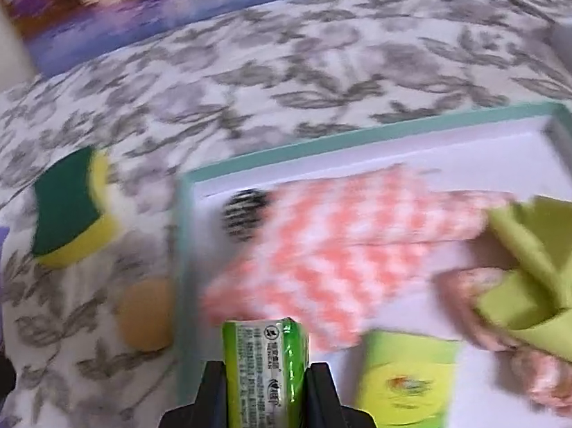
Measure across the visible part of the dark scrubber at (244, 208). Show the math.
Actual span ≈ 3.3 cm
Opposite edges: (230, 238), (254, 188)
Span in the image = √((254 - 230)² + (238 - 188)²) = 55 px
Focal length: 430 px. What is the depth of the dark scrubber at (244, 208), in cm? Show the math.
Distance from the camera = focal length × actual span / span in the image = 430 × 3.3 / 55 = 25.8 cm
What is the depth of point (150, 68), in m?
0.439
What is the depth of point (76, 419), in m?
0.263
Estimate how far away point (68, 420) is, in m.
0.264
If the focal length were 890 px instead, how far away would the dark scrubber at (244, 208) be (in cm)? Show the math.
Distance from the camera = focal length × actual span / span in the image = 890 × 3.3 / 55 = 53.4 cm
